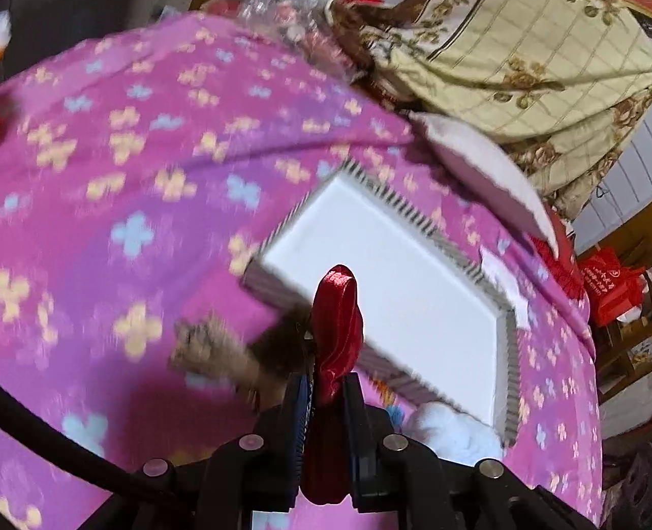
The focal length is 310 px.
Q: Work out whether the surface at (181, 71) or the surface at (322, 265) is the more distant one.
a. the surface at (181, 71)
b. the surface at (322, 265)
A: a
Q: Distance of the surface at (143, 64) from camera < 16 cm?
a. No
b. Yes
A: a
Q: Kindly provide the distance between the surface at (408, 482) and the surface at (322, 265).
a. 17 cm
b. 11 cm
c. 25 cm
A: c
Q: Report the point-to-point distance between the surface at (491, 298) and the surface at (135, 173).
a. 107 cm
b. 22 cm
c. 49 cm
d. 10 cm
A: c
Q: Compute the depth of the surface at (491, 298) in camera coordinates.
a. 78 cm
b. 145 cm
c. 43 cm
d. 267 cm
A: c
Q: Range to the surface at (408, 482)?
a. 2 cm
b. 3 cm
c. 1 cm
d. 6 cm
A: d
